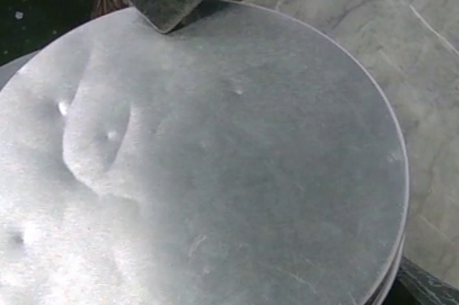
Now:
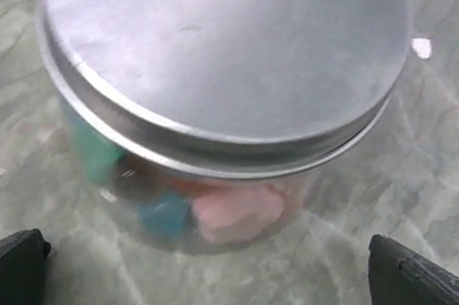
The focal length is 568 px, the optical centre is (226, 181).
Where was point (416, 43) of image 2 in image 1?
out of view
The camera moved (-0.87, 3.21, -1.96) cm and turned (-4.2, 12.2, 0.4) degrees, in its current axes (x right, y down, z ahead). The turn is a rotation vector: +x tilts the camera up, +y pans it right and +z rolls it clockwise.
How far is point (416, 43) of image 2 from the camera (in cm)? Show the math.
Same point in image 1: out of view, so can't triangulate
Depth ~ 21.1 cm
